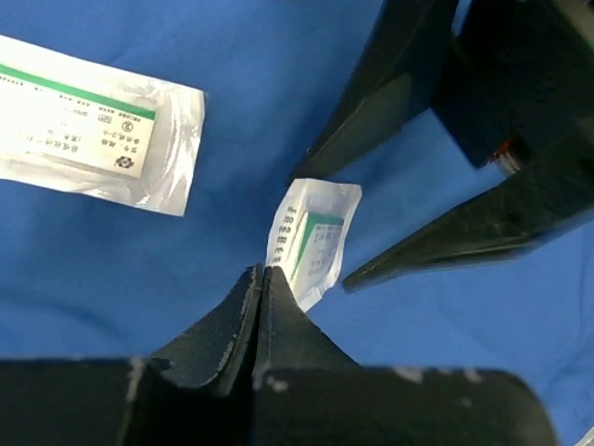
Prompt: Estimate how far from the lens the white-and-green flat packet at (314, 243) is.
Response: 179 mm.

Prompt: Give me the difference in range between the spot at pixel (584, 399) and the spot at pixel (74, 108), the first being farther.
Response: 176 mm.

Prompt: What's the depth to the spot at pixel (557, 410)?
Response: 365 mm.

